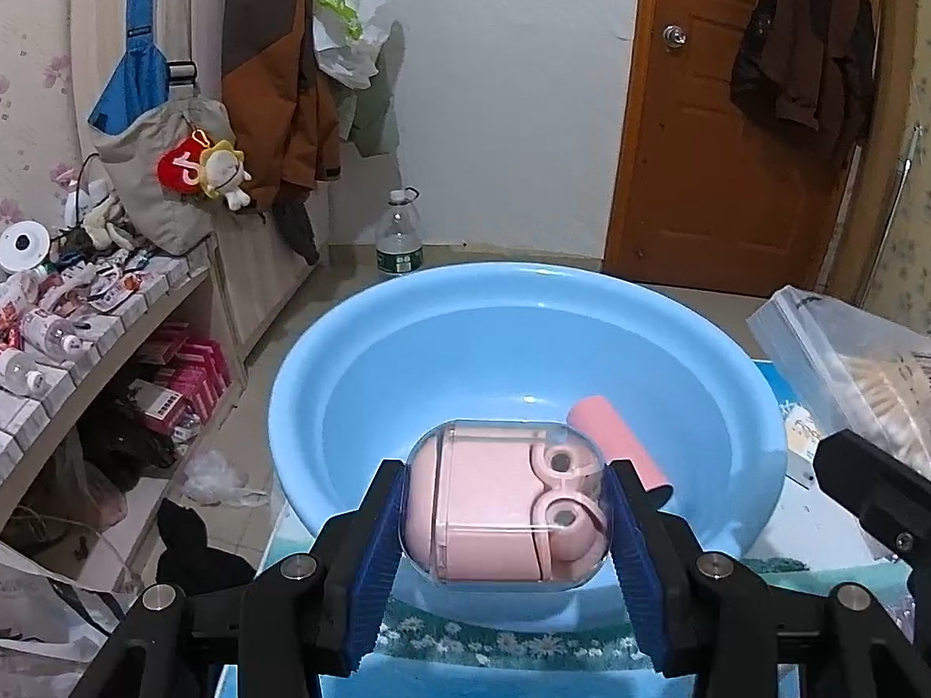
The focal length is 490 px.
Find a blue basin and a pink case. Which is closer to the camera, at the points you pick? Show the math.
Blue basin: pixel (317, 396), depth ≈ 23.6 cm
Pink case: pixel (485, 507), depth ≈ 9.6 cm
Compare the depths: 9.6 < 23.6
Closer to the camera: pink case
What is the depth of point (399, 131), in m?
1.469
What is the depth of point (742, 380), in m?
0.247
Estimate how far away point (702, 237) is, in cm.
161.8
